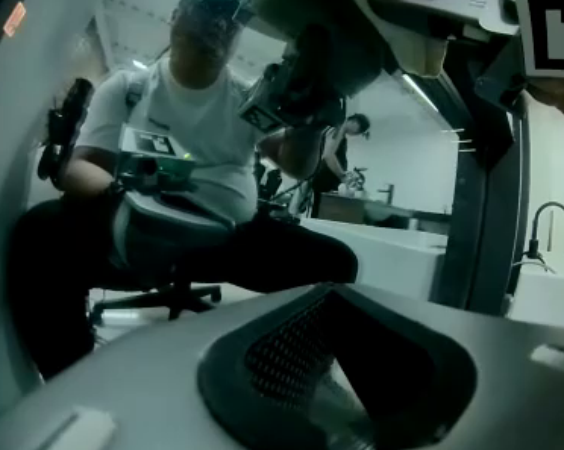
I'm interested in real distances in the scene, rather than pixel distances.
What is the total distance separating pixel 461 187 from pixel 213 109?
2.279ft

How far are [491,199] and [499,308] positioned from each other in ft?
0.985

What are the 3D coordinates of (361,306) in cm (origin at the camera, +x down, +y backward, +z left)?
(3.5, -9.1, -3.1)

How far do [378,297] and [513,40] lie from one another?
17.2 centimetres

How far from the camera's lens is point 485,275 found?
0.475m

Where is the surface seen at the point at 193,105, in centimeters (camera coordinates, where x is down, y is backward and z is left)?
(-26.2, -47.7, 21.3)

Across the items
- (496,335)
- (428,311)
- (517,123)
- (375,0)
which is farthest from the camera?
(517,123)

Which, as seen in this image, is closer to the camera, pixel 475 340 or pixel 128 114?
pixel 475 340

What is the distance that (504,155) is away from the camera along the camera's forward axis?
0.430 meters

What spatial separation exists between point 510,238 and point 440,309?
2.074 feet

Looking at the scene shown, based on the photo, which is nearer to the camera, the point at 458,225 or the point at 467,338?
the point at 467,338

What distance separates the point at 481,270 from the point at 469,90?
47.4 centimetres

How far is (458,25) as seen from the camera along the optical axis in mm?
87

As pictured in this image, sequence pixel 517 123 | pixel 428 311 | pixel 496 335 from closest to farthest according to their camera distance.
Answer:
pixel 496 335, pixel 428 311, pixel 517 123

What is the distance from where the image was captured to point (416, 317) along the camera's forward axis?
7.3 centimetres

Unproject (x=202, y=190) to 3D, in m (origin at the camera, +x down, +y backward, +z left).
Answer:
(-0.079, -0.554, 0.194)

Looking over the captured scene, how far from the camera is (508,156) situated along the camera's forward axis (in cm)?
42.0

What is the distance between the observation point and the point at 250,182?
2.069ft

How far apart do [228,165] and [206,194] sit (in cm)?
9.0

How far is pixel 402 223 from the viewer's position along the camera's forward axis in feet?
6.162

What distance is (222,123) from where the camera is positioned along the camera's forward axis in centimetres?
51.8

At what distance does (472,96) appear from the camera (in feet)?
0.990

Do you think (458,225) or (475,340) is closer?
(475,340)
